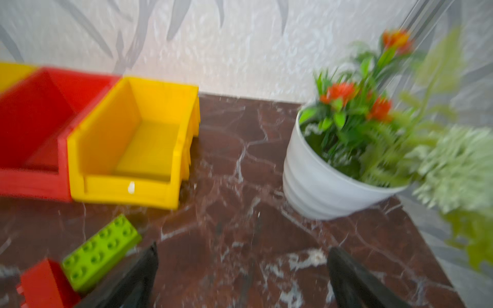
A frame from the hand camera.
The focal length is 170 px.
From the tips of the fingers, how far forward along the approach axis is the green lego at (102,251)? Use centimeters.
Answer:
6.0 cm
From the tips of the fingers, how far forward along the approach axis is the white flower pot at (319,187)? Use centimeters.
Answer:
8.8 cm
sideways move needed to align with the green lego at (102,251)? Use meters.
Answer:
0.149 m to the left
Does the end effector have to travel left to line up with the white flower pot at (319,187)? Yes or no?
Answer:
no
